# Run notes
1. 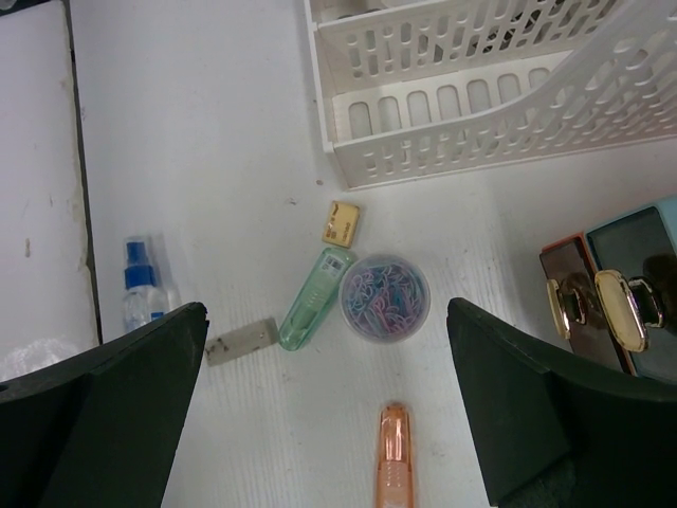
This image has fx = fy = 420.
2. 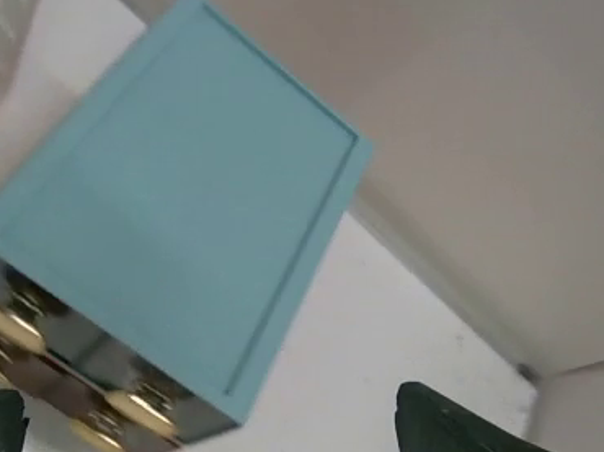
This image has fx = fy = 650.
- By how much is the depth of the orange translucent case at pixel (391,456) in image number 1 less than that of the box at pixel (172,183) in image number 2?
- 5.7cm
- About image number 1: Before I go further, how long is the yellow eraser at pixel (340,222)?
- 3.5cm
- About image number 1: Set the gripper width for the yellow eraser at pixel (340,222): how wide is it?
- 2.3cm
